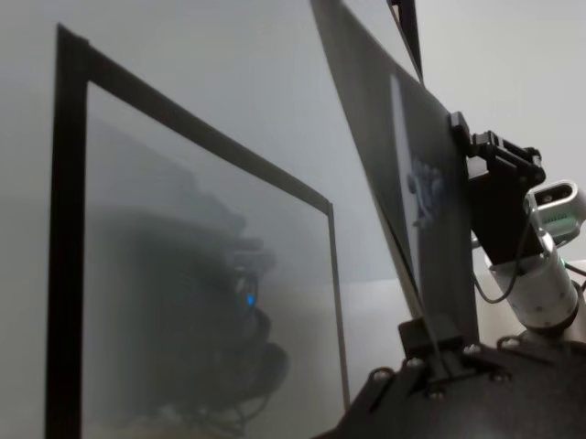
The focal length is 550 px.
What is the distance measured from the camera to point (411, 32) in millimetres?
1691

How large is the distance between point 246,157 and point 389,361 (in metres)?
0.34

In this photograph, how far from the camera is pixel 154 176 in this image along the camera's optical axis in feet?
0.81

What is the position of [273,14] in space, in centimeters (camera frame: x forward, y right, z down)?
(40.8, -2.0, -15.9)

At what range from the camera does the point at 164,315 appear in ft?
0.79

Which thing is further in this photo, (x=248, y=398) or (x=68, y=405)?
(x=248, y=398)

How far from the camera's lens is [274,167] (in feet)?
1.23

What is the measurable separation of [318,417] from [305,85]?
0.26 metres

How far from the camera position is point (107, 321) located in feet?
0.68

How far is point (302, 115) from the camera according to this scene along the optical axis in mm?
441

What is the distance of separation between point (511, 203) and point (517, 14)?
1.17 m

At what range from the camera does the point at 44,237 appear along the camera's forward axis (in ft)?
0.61

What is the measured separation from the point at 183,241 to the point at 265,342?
0.313 ft

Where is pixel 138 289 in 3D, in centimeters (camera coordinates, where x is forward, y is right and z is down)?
(22.7, -6.6, 2.5)

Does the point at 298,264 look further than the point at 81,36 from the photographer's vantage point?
Yes

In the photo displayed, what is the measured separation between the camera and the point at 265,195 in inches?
14.01

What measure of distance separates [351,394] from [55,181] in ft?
1.09

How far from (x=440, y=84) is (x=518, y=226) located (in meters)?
1.11

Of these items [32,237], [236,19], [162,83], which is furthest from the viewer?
[236,19]

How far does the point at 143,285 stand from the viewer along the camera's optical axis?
230mm

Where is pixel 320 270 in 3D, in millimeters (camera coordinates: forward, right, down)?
(436, 17, 32)

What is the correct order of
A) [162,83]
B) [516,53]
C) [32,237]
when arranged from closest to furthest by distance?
[32,237]
[162,83]
[516,53]
